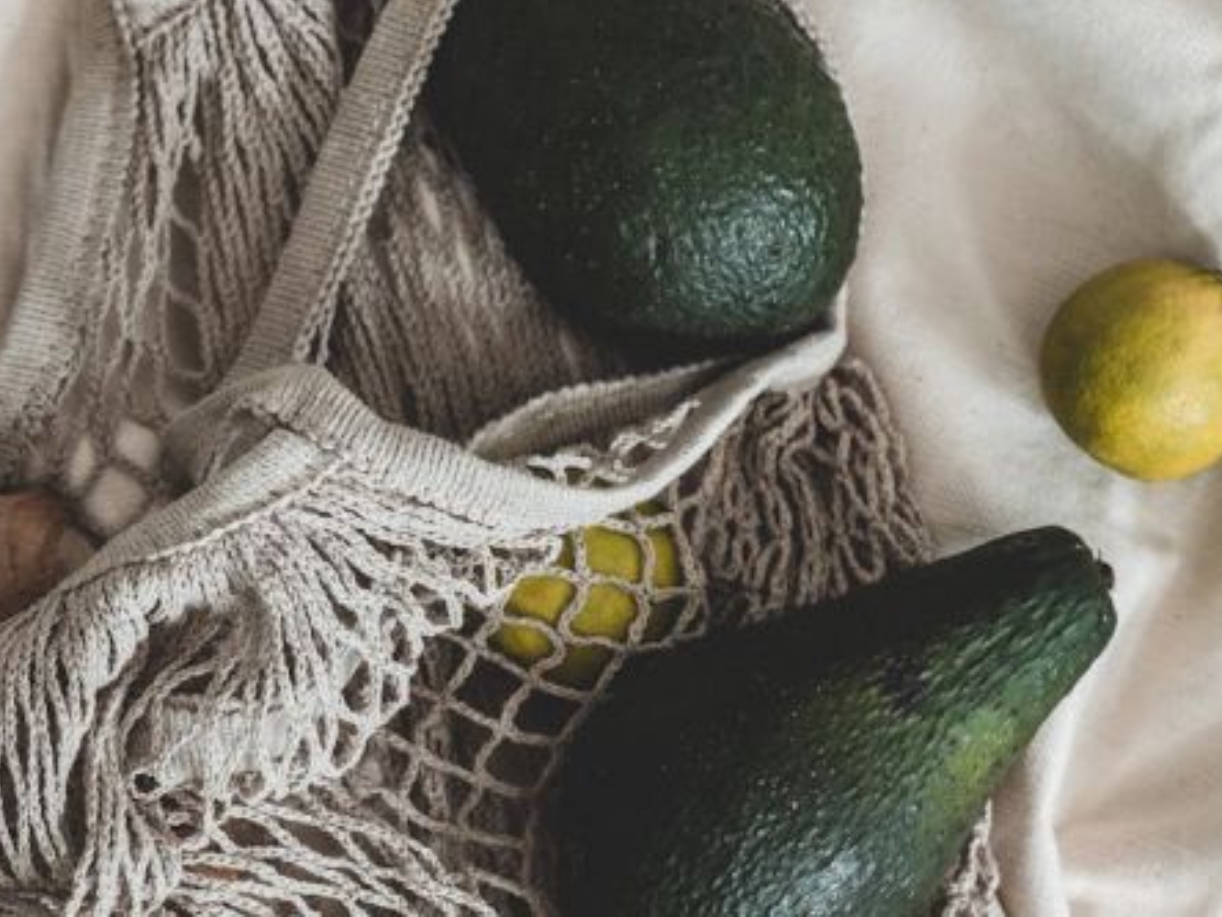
Find the real distance, not the image one, between the avocado located at x=648, y=141 and the lemon located at x=1151, y=367. (Unit: centimetres) Answer: 10.9 centimetres.
What depth would a depth sensor at the camera report for the lemon located at x=1151, y=367 (centimetres)? Answer: 54.7 centimetres.
